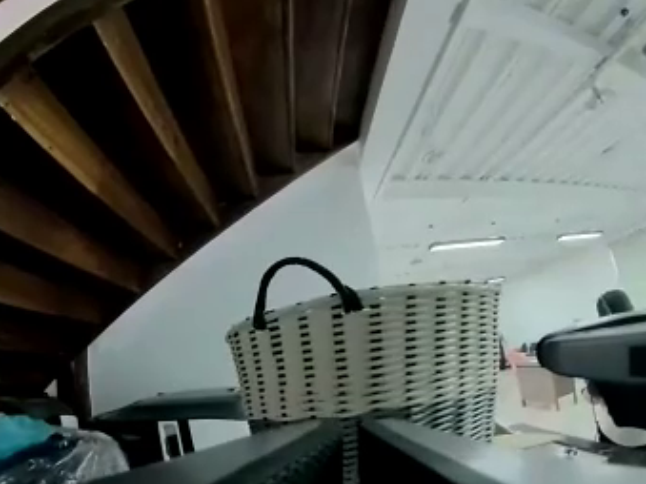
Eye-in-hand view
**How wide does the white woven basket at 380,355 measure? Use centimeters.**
13.7 cm

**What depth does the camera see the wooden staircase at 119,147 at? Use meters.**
0.790 m

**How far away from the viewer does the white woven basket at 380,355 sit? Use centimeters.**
29.9 cm

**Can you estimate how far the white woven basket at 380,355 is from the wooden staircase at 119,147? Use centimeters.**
109.1 cm

